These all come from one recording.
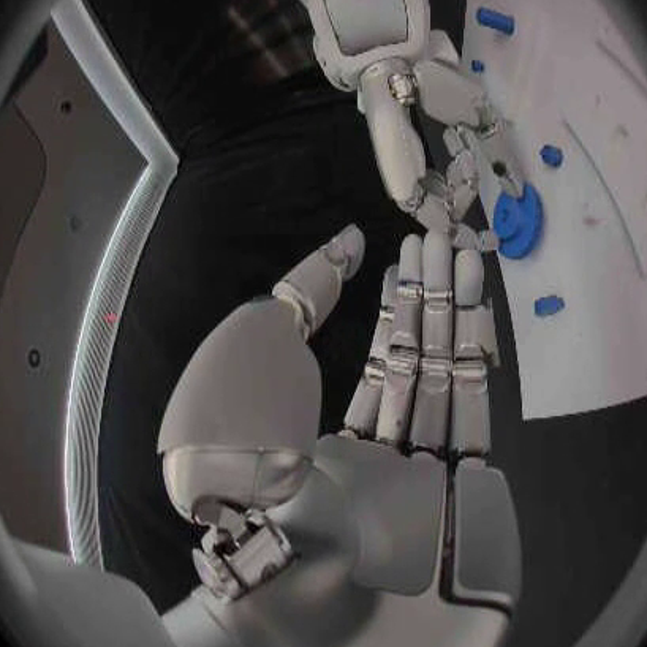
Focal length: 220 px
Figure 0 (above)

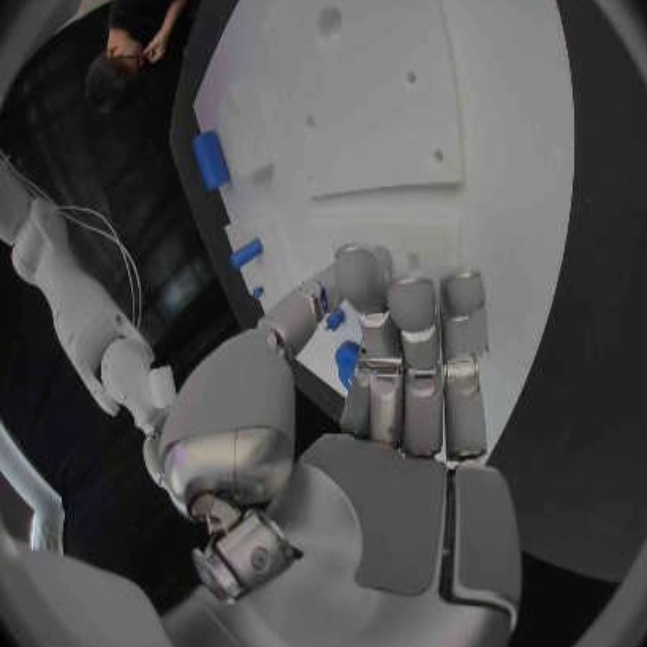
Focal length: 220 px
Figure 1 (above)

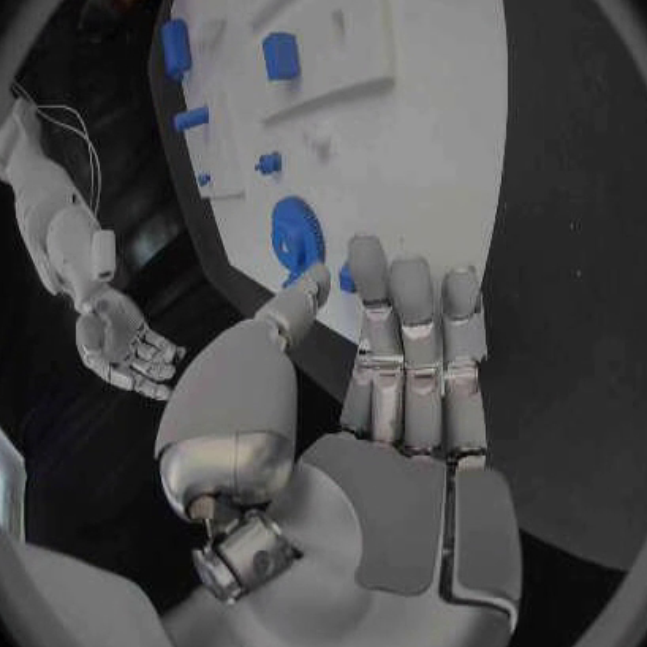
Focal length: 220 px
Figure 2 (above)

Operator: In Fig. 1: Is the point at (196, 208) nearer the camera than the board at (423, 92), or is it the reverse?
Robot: Should be the board at (423, 92).
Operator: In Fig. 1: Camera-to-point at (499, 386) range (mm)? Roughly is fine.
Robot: Somewhere near 113 mm.
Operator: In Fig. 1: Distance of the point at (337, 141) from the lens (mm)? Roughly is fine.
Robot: Around 109 mm.
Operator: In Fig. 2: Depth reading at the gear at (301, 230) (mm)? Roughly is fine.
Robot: 161 mm from the camera.
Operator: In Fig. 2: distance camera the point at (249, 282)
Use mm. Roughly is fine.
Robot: I'd estimate 363 mm.
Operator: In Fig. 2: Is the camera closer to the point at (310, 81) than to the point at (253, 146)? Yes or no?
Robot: Yes.
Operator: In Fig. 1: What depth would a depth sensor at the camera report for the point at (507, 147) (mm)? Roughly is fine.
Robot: It's roughly 58 mm from the lens.
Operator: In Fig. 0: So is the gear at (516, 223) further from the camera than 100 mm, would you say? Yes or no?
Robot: Yes.
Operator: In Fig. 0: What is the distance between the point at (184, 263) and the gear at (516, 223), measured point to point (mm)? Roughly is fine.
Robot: approx 1289 mm
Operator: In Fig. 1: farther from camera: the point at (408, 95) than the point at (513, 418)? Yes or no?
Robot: No.
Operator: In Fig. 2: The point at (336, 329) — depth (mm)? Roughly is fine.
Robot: Close to 215 mm.
